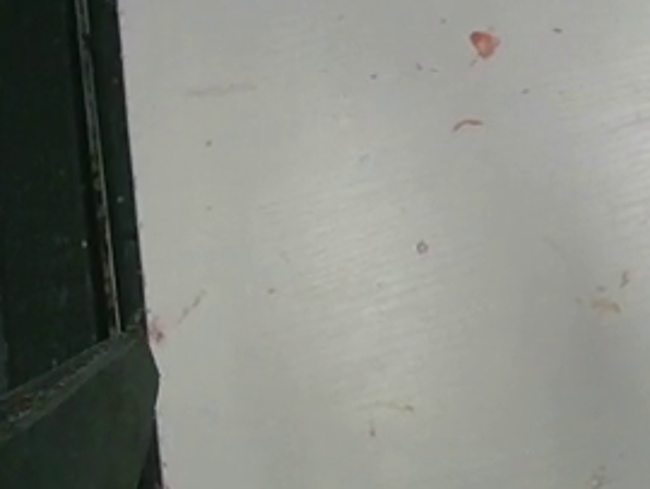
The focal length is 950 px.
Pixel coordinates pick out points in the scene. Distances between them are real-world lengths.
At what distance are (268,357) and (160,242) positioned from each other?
0.071 meters

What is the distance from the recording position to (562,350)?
0.329 meters

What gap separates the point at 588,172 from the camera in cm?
34.3

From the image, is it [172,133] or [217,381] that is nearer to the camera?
[217,381]

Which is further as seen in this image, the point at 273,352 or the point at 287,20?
the point at 287,20

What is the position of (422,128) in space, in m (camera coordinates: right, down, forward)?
(0.039, -0.046, 0.373)

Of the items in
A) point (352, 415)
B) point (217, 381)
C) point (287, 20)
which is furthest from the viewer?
point (287, 20)

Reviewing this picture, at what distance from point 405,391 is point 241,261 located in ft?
0.286

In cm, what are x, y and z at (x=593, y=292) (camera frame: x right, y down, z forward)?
(9.6, 1.7, 33.1)

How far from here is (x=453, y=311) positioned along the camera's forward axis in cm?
34.8

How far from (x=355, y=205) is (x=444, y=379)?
0.078 m

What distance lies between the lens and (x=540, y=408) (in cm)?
32.7

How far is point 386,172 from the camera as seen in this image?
37.3cm

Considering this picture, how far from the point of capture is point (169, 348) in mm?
388

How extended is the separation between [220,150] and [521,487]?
7.27 inches

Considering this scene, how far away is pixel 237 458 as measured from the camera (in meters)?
0.365

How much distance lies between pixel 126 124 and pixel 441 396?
189 mm

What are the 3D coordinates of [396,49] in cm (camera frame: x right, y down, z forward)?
(3.0, -8.0, 38.6)

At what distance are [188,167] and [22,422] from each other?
30.1 cm

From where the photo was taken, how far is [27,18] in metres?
0.462

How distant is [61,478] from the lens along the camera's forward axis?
12.1cm

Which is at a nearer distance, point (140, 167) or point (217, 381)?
point (217, 381)

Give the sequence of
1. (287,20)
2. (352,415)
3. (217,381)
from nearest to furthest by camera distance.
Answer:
(352,415) → (217,381) → (287,20)
